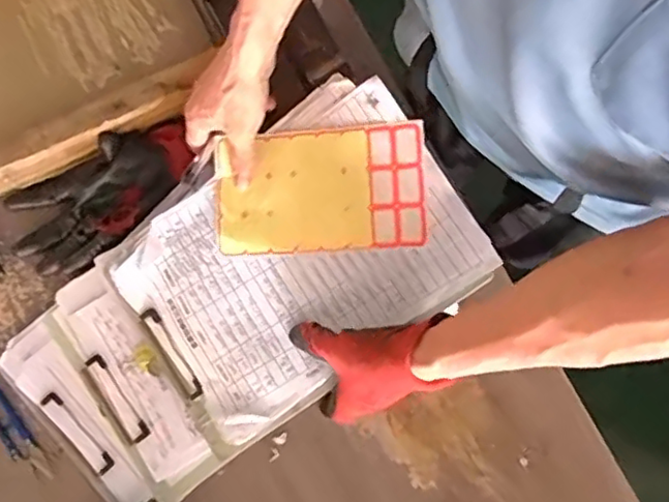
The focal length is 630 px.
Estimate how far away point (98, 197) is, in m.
0.621
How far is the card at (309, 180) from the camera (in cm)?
59.5
